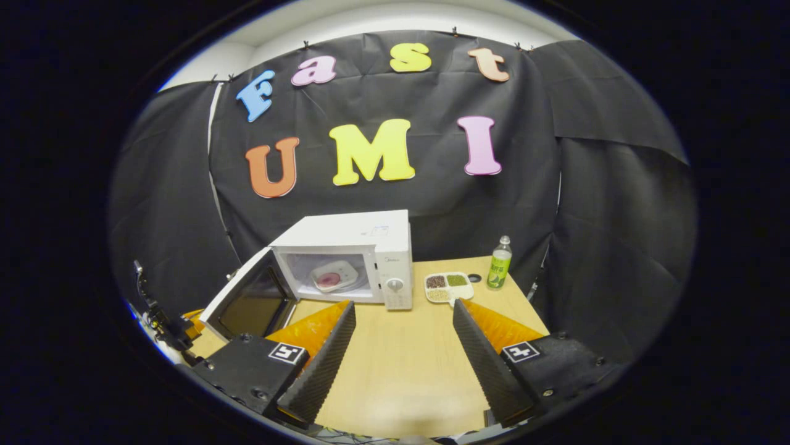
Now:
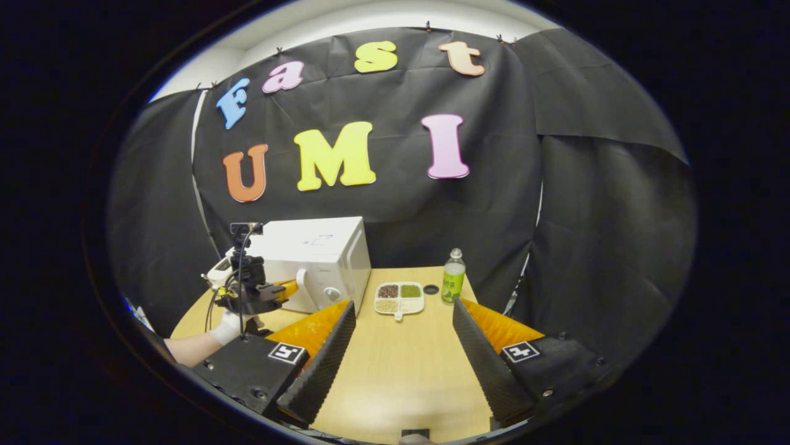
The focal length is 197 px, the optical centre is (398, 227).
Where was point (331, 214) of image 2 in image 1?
[372, 209]
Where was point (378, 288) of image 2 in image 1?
[425, 280]
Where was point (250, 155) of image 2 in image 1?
[278, 149]
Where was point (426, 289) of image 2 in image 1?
[469, 278]
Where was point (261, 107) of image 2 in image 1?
[291, 100]
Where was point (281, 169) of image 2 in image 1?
[314, 164]
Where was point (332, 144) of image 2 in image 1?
[370, 140]
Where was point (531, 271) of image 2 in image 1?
[551, 261]
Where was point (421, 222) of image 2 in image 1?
[458, 216]
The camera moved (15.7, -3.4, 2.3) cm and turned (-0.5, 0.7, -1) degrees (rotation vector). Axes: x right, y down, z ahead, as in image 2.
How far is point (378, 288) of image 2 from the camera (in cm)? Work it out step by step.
In image 1: (425, 280)
Lens distortion: too large to triangulate
Depth by eye ≈ 67.3 cm
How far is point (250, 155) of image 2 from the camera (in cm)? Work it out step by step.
In image 1: (278, 149)
Lens distortion: too large to triangulate
Depth by eye ≈ 68.7 cm
